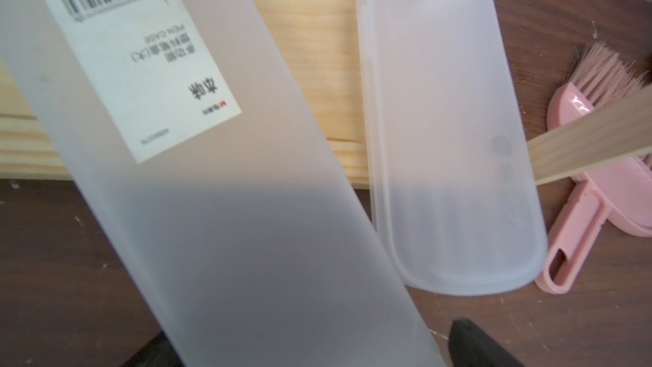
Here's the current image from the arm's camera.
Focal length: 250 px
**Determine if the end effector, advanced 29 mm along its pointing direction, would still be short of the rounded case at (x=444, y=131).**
yes

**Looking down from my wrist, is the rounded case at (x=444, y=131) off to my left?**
no

